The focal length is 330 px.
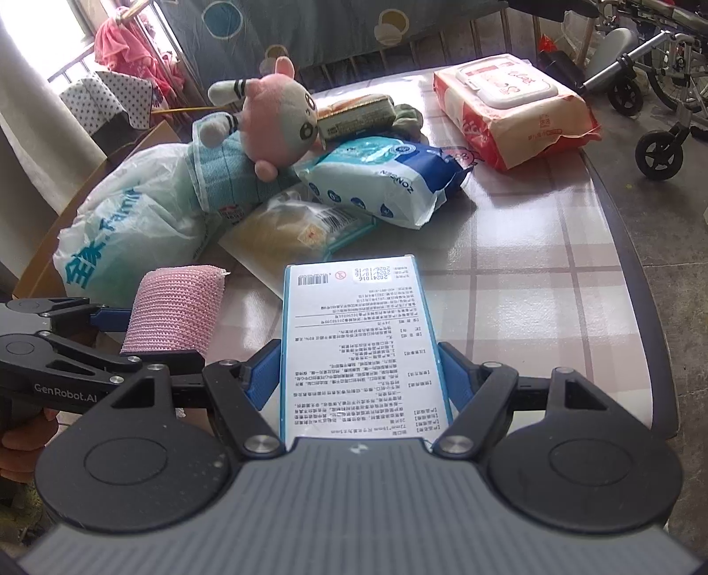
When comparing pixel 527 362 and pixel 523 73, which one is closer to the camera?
pixel 527 362

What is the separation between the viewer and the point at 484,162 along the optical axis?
28.5 cm

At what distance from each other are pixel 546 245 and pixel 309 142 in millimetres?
223

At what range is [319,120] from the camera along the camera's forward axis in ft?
0.948

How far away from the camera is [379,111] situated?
0.957 ft

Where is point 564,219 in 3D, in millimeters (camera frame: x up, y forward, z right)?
(40, 219, 158)

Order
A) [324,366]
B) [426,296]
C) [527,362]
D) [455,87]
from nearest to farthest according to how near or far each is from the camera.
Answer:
[324,366]
[527,362]
[426,296]
[455,87]

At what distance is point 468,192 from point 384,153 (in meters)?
0.080

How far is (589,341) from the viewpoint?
0.162m

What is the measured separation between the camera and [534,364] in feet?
0.552

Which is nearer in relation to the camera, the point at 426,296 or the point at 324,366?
the point at 324,366

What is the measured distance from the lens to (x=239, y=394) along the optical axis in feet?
0.246

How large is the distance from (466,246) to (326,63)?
1.470m

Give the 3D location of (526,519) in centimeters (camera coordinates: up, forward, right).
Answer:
(-3.9, 3.6, 2.6)

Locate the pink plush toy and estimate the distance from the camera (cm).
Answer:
[277, 119], 26.7 cm

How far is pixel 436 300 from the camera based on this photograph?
0.713 feet

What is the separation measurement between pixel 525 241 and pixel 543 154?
92 mm

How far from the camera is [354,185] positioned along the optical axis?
0.788 ft
